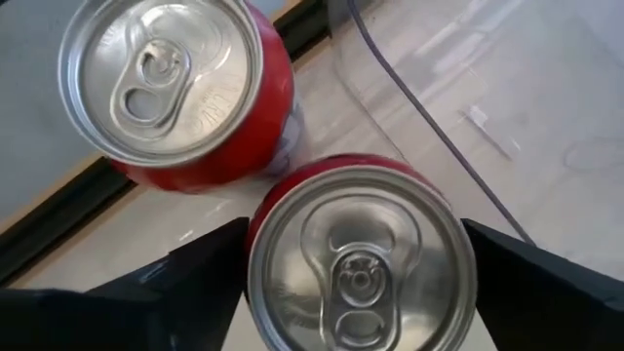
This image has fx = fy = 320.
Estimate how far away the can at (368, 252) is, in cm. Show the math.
Actual size ≈ 5.7 cm
Endpoints: (249, 252), (472, 252)
Apparent size = 472 - 249 = 223 px
Depth = focal length × actual size / apparent size = 320 × 5.7 / 223 = 8.2 cm
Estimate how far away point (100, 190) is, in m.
0.19
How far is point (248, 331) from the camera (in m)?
0.20
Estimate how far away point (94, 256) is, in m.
0.20
